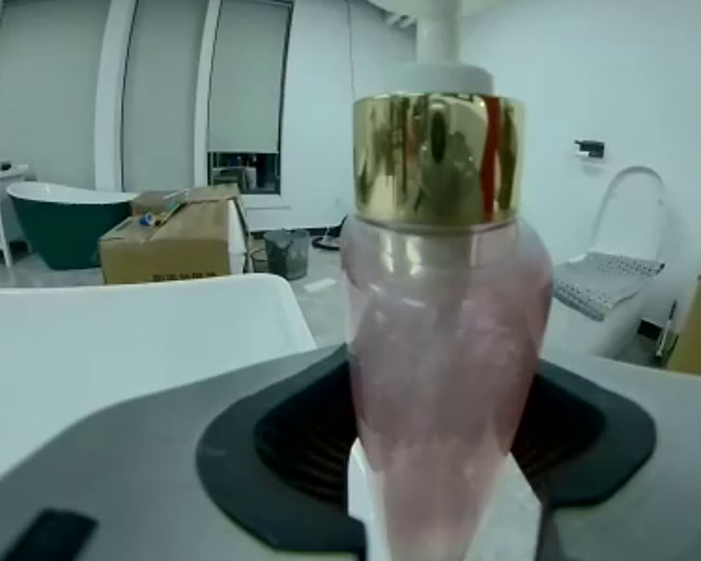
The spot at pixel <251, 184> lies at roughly ten feet from the camera.
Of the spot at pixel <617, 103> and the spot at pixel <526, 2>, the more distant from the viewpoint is the spot at pixel <526, 2>.
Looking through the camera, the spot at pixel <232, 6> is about seven feet away.
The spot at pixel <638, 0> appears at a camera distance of two feet.
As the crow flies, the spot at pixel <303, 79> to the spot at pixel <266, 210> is five feet.
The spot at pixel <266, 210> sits ten feet from the camera.
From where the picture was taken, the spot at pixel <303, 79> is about nine feet away.
